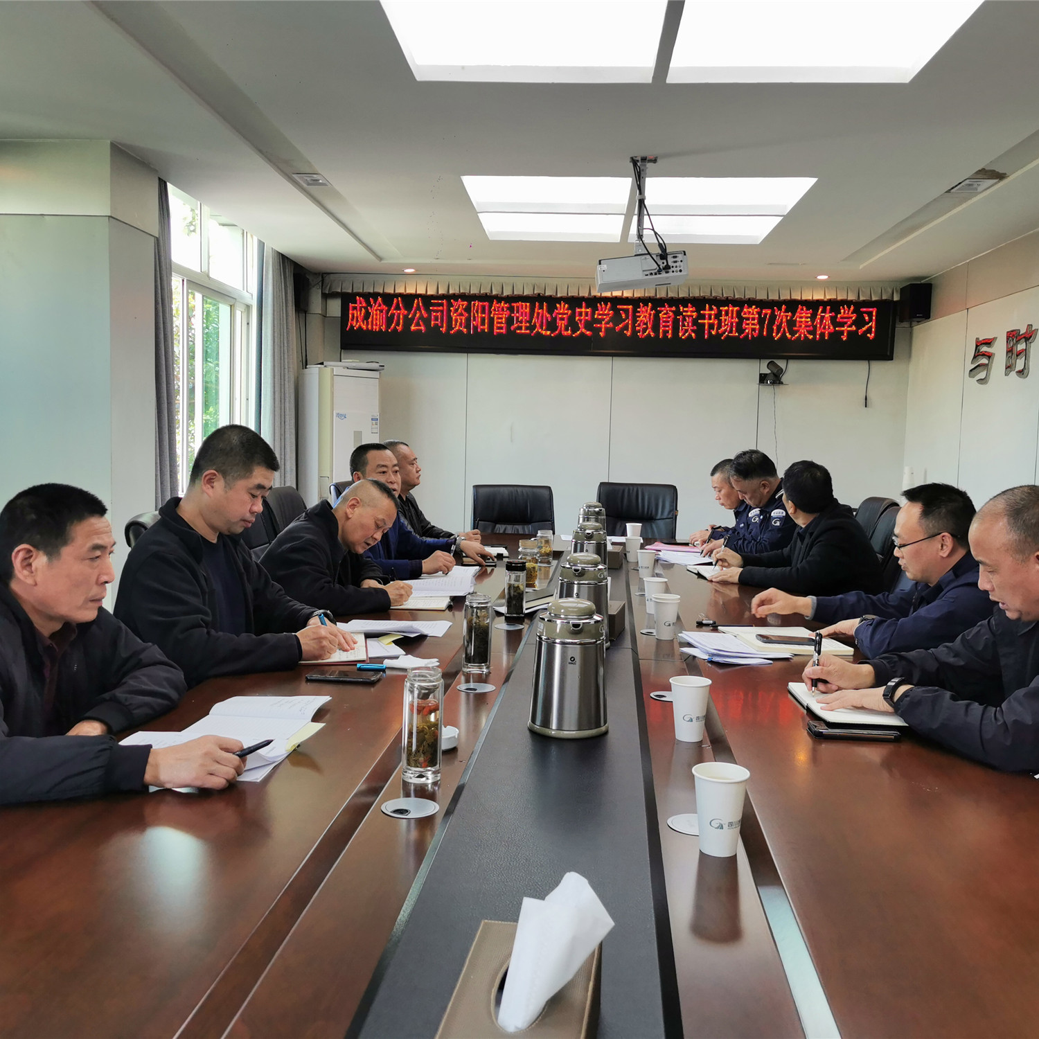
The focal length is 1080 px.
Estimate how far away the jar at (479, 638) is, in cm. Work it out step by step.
Edges: (478, 593), (476, 673)
True size: about 18.9 cm
Size in the image = sqrt((478 - 476)^2 + (673 - 593)^2) = 80 px
Depth = focal length * true size / size in the image = 1080 * 18.9 / 80 = 255.2 cm
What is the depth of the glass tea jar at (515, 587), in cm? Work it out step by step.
Edges: (516, 558), (514, 622)
True size: about 19.8 cm
Size in the image = sqrt((516 - 514)^2 + (622 - 558)^2) = 64 px
Depth = focal length * true size / size in the image = 1080 * 19.8 / 64 = 334.1 cm
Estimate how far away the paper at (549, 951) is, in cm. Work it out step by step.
Edges: (598, 897), (497, 1021)
True size: about 13.4 cm
Size in the image = sqrt((598 - 497)^2 + (1021 - 897)^2) = 160 px
Depth = focal length * true size / size in the image = 1080 * 13.4 / 160 = 90.5 cm
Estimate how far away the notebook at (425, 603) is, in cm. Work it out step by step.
Edges: (393, 604), (450, 604)
True size: about 19.7 cm
Size in the image = 450 - 393 = 57 px
Depth = focal length * true size / size in the image = 1080 * 19.7 / 57 = 373.3 cm
